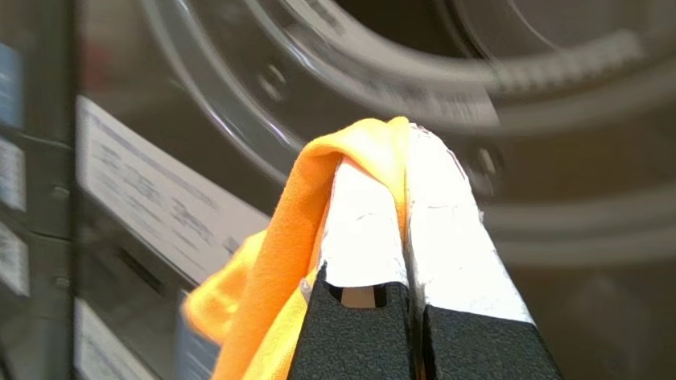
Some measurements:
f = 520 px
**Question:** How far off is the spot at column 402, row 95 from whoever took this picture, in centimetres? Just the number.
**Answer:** 31.2

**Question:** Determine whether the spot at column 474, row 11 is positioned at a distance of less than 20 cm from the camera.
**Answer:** nope

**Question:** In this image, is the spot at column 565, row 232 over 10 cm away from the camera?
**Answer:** yep

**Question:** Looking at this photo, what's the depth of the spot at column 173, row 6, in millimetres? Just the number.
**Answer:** 395

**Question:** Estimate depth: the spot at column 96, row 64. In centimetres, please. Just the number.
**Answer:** 45.8

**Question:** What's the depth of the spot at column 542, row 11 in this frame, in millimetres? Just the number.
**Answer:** 263

